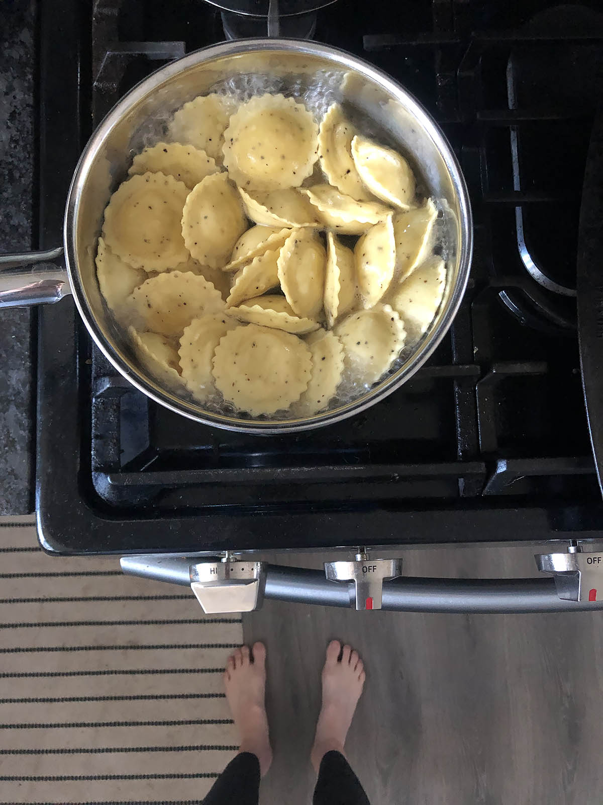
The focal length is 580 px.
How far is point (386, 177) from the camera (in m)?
0.523
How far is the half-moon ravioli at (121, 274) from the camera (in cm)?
52.6
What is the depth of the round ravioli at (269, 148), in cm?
53.6
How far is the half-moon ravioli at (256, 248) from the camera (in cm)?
54.2
